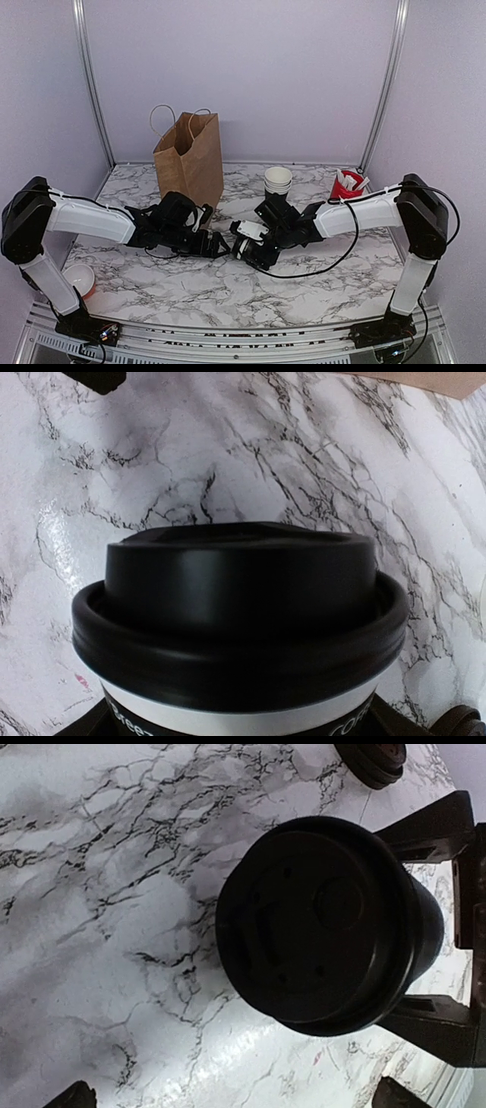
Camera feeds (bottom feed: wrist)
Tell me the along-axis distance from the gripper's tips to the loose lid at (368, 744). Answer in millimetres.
216 millimetres
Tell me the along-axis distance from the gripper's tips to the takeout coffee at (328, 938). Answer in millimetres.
34 millimetres
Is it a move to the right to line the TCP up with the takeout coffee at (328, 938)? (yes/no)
Yes
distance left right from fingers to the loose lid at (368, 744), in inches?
4.5 inches to the right
